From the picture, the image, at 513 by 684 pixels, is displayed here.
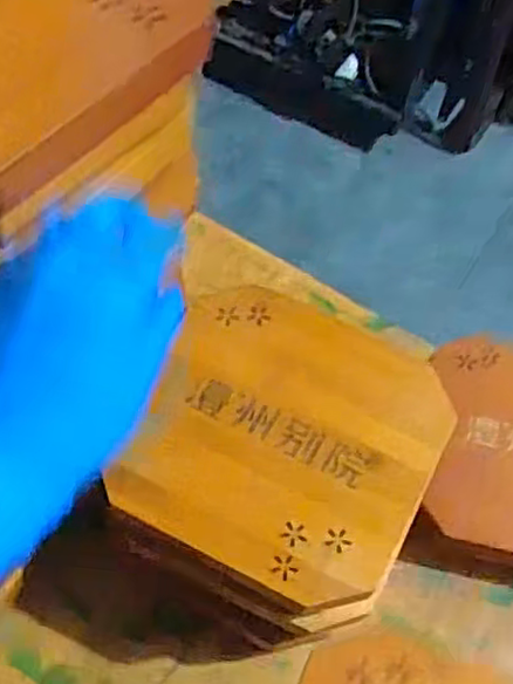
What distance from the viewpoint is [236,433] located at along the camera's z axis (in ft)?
1.888

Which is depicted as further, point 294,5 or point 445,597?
point 294,5

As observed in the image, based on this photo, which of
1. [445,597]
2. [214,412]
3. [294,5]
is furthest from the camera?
[294,5]

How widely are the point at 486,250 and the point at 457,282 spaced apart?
10.1 cm

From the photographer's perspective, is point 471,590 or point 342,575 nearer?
point 342,575

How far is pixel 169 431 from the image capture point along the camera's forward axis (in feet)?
1.870

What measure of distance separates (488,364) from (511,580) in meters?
0.211

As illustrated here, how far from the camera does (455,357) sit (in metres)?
0.800

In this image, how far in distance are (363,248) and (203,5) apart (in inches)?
63.96

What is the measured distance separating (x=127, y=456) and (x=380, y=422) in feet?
0.630

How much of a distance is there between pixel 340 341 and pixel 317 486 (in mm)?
121

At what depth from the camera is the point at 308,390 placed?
601mm

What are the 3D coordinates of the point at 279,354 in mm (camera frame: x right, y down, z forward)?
(17, 13, 614)

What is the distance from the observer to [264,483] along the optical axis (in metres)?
0.555

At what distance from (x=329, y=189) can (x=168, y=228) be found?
1.769 m

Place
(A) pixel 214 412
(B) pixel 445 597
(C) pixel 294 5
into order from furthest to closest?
(C) pixel 294 5, (B) pixel 445 597, (A) pixel 214 412

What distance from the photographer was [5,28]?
1.430 ft

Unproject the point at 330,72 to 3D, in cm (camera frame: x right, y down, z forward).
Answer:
(16.9, -61.1, 203.5)

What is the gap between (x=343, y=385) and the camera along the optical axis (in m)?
0.600

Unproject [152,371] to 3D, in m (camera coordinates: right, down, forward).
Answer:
(-0.044, 0.014, 0.332)

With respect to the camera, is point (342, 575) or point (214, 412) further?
point (214, 412)

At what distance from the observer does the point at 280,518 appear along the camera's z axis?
0.539 m

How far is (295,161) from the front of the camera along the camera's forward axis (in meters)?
2.064
